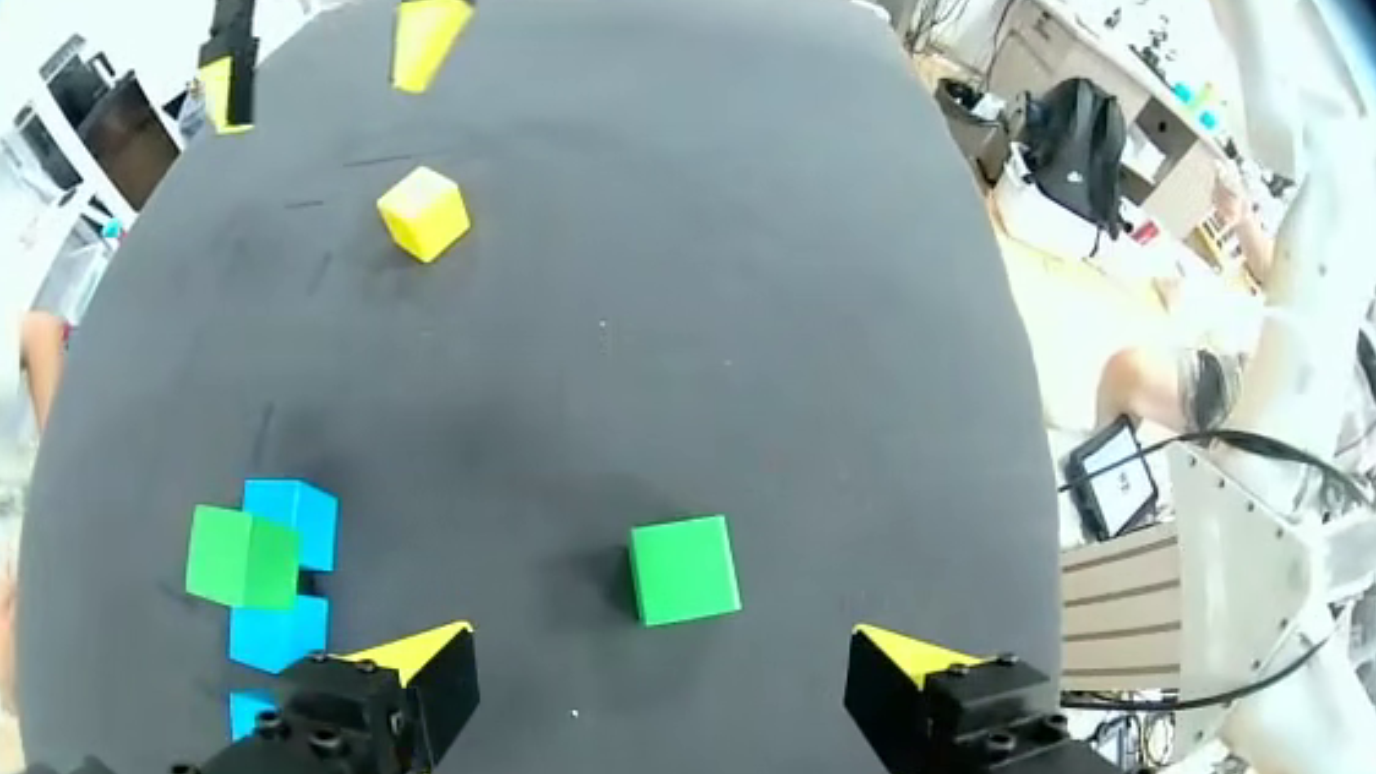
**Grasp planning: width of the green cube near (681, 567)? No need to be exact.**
3 cm

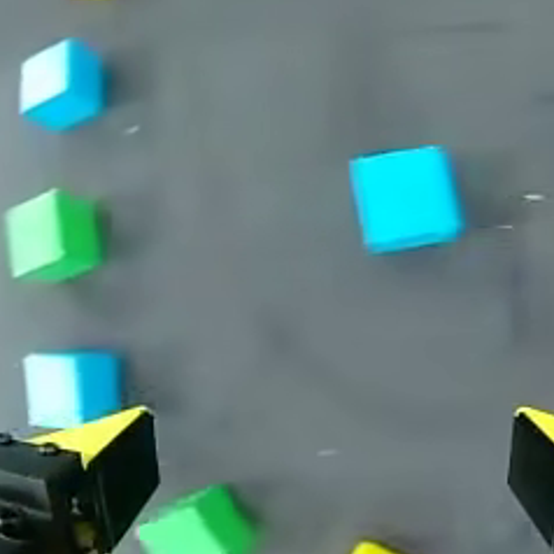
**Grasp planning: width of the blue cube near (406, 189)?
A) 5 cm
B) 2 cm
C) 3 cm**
C

